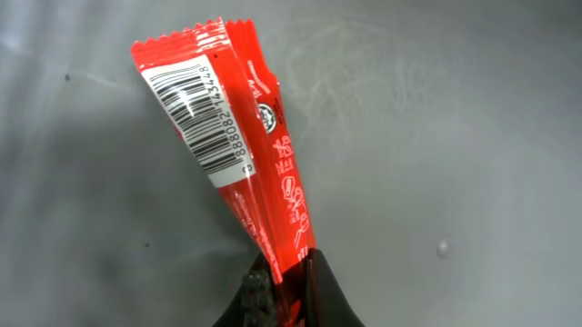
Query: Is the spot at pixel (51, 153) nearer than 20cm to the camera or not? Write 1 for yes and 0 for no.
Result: 1
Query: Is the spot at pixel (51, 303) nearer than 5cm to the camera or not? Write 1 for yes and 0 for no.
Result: 0
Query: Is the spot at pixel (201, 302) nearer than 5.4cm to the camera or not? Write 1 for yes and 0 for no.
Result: 0
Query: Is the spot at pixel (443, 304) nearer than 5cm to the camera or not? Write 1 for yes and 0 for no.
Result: 0
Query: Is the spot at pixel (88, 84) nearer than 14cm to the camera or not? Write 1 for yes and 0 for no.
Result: 1
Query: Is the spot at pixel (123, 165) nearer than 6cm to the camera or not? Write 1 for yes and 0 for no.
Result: 0
